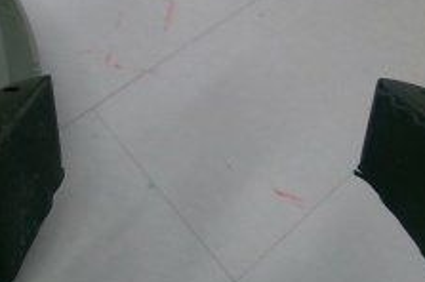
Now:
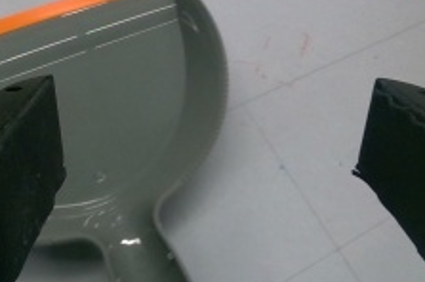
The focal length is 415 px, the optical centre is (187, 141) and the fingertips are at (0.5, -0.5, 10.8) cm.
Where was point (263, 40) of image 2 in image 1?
[115, 17]
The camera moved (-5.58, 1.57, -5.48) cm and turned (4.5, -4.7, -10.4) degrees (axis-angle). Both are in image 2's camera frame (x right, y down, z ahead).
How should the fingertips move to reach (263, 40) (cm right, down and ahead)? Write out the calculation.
Same point in image 1: (115, 17)
Lens distortion: small
With the camera's turn undone = (115, 17) rotated by (-4.5, 4.7, 10.4) degrees = (170, 45)
Shift in x = 170 - 263 = -93 px
Pixels from centre = 170 - 187 = -17 px
Depth = (focal length * move right - pixels from centre * move ahead) / shift = (415 * (-5.58) - (-17) * (-5.48)) / (-93) = (-2315.7 - 93.16) / (-93) = -2408.86 / (-93) = 25.9 cm
Right of the camera = (x - centre x) * depth / focal length = (263 - 187) * 25.9 / 415 = 4.7 cm
Down from the camera = (y - centre y) * depth / focal length = (40 - 141) * 25.9 / 415 = -6.3 cm
From the fingertips = (right, down, depth) - fingertips = (4.7, -6.3, 25.9) - (0.5, -0.5, 10.8) = (4.2, -5.8, 15.1) cm
Between the fingers? no
